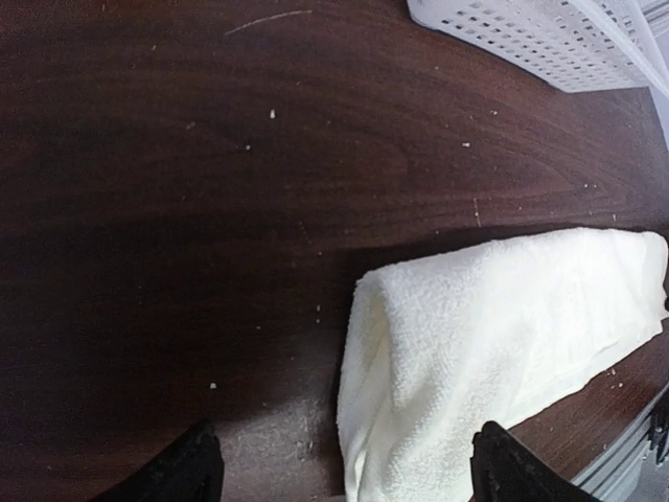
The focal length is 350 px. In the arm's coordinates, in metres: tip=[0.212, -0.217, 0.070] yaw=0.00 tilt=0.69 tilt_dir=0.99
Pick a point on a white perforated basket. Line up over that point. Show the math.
White perforated basket: at (581, 46)
Spot straight below the gripper: (290, 396)
Error right in the picture ~ 0.165 m
Error up in the picture ~ 0.207 m
Picture right, in the arm's axes = (cos(yaw), sin(yaw)) = (cos(0.00), sin(0.00)) = (1.000, 0.000)
Picture up, in the arm's axes = (-sin(yaw), cos(yaw)) = (0.000, 1.000)
Move = error right * picture right + error up * picture up = 0.165 * (1.000, 0.000) + 0.207 * (0.000, 1.000) = (0.165, 0.207) m
New position = tip + move = (0.212, -0.217) + (0.165, 0.207) = (0.377, -0.010) m
Distance to move = sqrt(0.165**2 + 0.207**2) = 0.265 m
Lined up to begin with (within 0.02 m)? 0.265 >= 0.02, so no
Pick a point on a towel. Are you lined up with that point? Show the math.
Towel: at (470, 337)
Spot straight below the gripper: (290, 396)
Error right in the picture ~ 0.077 m
Error up in the picture ~ 0.026 m
Picture right, in the arm's axes = (cos(yaw), sin(yaw)) = (cos(0.00), sin(0.00)) = (1.000, 0.000)
Picture up, in the arm's axes = (-sin(yaw), cos(yaw)) = (0.000, 1.000)
Move = error right * picture right + error up * picture up = 0.077 * (1.000, 0.000) + 0.026 * (0.000, 1.000) = (0.077, 0.026) m
New position = tip + move = (0.212, -0.217) + (0.077, 0.026) = (0.289, -0.191) m
Distance to move = sqrt(0.077**2 + 0.026**2) = 0.081 m
Lined up (within 0.02 m)? 0.081 >= 0.02, so no
